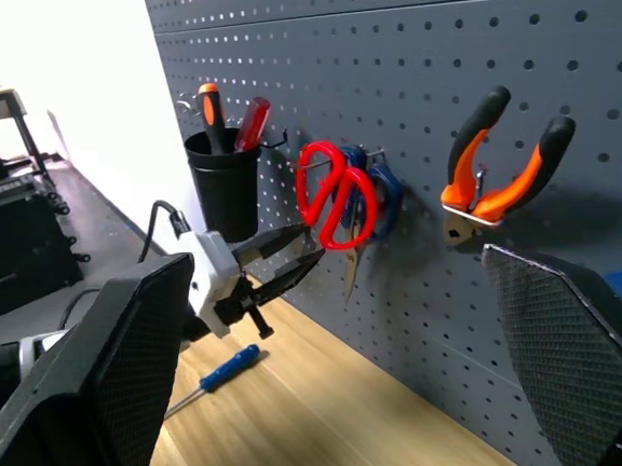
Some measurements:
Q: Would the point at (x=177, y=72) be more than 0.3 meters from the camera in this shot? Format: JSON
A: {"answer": true}
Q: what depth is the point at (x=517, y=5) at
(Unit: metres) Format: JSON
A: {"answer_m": 0.244}
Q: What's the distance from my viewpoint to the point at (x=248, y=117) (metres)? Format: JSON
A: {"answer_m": 0.417}
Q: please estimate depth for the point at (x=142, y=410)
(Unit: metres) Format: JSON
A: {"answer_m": 0.071}
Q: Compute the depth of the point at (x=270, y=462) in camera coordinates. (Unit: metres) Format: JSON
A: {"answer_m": 0.431}
